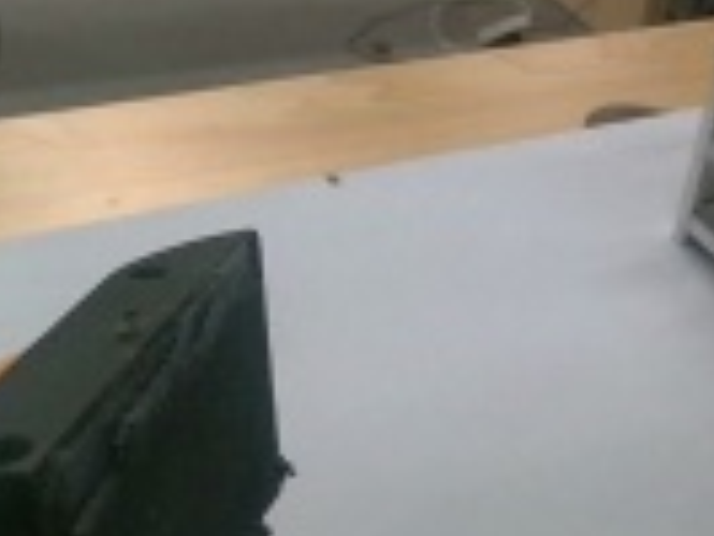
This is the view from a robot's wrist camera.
Q: Tell me the distance from the viewpoint to the surface at (684, 399). Reply in plain English.
A: Estimated at 0.321m.
Q: In this picture, how far from the camera is the surface at (496, 329)? Reply in plain English.
A: That's 0.343m.
Q: Calculate the distance from the surface at (346, 13) to the surface at (13, 136). Reply in plain English.
A: About 1.702m apart.
